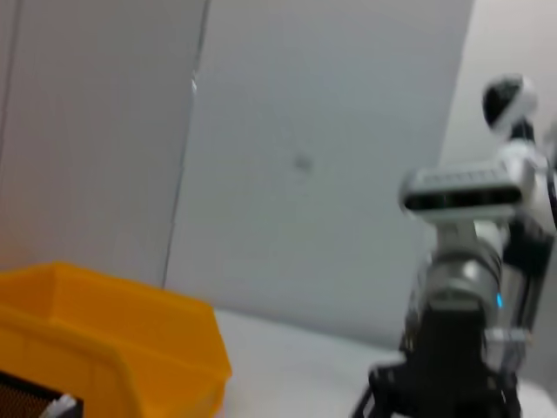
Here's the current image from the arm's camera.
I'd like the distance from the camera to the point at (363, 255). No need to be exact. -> 32 in.
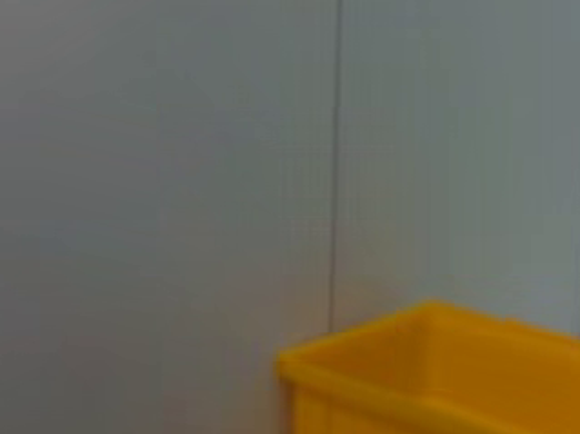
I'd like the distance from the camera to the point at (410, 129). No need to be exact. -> 26 in.
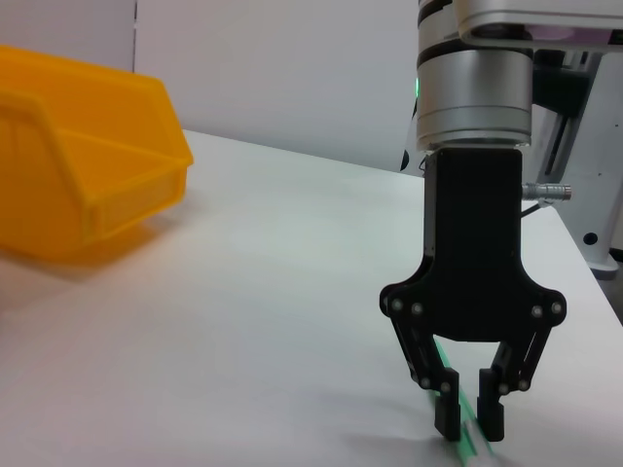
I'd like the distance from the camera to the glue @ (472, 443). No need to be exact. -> 12 in.
